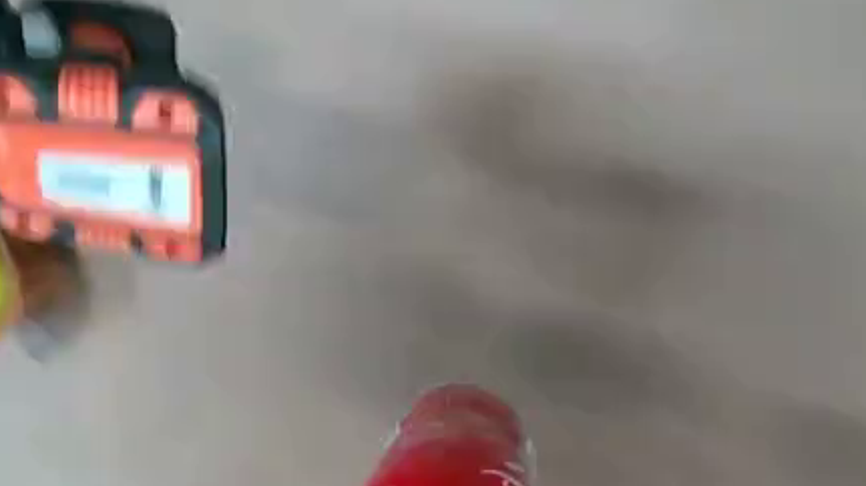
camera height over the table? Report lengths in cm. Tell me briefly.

The lens's height over the table is 41.7 centimeters.

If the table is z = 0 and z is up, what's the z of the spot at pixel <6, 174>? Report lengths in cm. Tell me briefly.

The spot at pixel <6, 174> is 25.2 centimeters above the table.

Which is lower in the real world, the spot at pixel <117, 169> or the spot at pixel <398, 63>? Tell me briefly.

The one that's lower is the spot at pixel <398, 63>.

